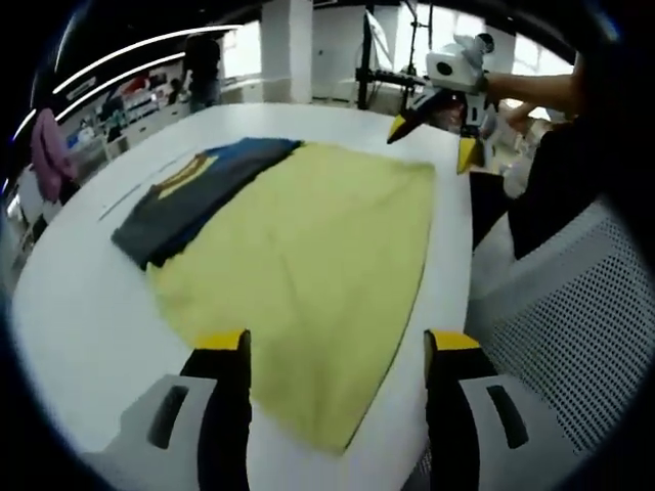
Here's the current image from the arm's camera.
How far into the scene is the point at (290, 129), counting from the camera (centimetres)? 44.4
